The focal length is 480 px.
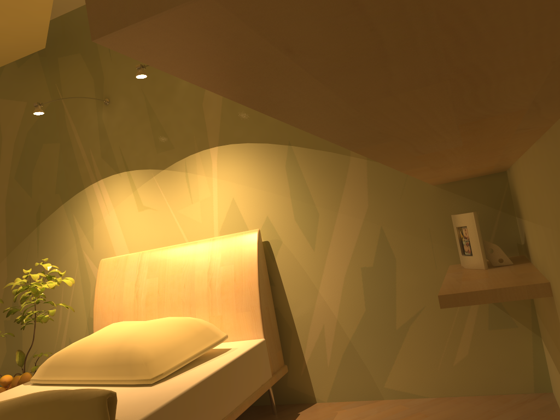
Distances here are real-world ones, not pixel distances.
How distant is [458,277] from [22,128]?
9.05 ft

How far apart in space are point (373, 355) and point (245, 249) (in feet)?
2.59

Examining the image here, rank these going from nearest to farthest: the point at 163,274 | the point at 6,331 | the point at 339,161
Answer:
the point at 339,161, the point at 163,274, the point at 6,331

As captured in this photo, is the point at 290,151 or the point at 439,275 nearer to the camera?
the point at 439,275

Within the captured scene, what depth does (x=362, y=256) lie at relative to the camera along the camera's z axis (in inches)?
90.0

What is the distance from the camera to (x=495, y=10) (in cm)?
28

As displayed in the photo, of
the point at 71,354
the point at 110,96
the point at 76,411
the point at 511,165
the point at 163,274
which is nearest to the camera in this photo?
the point at 76,411

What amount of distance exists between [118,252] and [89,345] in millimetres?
828

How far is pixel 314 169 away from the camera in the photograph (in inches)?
93.3

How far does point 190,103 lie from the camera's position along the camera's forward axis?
2624 mm

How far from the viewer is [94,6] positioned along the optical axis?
0.23 metres

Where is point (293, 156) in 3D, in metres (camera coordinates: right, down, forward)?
(0.07, -0.26, 2.41)

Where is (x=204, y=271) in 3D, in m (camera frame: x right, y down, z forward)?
(-0.38, 0.31, 2.45)

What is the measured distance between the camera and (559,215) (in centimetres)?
97

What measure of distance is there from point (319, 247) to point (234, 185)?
0.55 m

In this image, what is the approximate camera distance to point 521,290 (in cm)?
136

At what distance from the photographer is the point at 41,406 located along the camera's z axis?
1.34 meters

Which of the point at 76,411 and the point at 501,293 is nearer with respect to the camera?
the point at 76,411

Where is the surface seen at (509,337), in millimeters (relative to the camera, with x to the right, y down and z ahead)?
(974, 540, 2058)

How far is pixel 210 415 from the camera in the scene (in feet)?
5.66

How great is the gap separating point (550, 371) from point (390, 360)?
2.12ft

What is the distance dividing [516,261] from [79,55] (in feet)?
8.57

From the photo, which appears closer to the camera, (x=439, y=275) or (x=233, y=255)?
(x=439, y=275)
